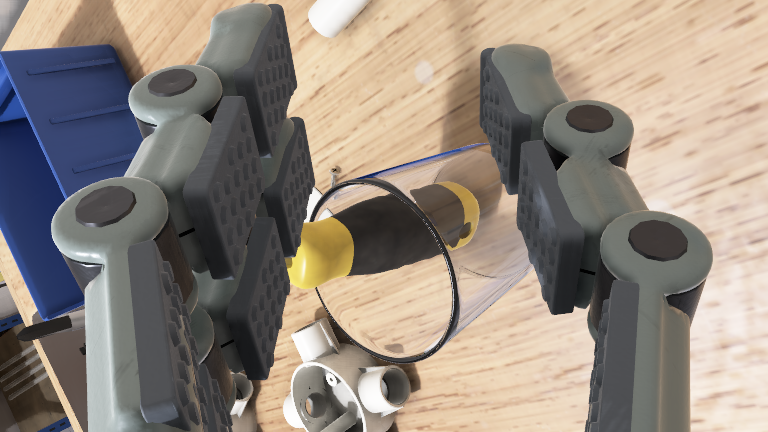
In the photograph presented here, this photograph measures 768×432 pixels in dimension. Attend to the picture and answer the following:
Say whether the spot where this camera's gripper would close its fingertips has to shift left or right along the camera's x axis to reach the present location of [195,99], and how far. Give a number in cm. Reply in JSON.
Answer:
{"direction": "left", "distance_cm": 3.1}

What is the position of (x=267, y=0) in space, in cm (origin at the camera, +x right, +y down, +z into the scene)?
(-6.8, -12.6, 41.7)

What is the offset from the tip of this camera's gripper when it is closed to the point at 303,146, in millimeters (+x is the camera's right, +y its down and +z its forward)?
(-19, 6, 7)

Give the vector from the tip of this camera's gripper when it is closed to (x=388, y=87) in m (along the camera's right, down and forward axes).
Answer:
(0.001, -0.048, 0.233)

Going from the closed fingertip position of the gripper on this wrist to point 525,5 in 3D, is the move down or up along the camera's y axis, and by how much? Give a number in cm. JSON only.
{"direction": "up", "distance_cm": 7.2}

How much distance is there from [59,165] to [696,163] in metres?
0.39

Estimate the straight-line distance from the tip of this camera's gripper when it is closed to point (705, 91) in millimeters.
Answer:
183

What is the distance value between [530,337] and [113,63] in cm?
36.2

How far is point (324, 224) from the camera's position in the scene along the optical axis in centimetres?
29.7

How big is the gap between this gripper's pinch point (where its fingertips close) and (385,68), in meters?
0.24

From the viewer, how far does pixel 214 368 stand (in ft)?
0.37

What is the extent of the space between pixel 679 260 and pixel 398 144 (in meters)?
0.29

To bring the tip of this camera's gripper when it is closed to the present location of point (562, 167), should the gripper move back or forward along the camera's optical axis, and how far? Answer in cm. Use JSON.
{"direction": "back", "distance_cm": 3.1}

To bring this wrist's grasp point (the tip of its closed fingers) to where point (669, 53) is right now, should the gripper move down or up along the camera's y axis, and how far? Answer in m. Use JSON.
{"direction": "up", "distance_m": 0.044}

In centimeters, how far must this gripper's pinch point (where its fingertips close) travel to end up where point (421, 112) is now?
22.7

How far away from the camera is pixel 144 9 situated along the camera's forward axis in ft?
1.63

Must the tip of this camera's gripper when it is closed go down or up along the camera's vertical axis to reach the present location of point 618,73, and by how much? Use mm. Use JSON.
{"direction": "up", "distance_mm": 39}

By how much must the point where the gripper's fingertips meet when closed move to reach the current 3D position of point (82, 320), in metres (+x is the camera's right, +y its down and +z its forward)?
(-0.102, 0.055, 0.093)

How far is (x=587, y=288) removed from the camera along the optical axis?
0.364 ft

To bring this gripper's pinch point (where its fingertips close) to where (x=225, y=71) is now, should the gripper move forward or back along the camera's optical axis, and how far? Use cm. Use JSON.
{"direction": "back", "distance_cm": 2.6}
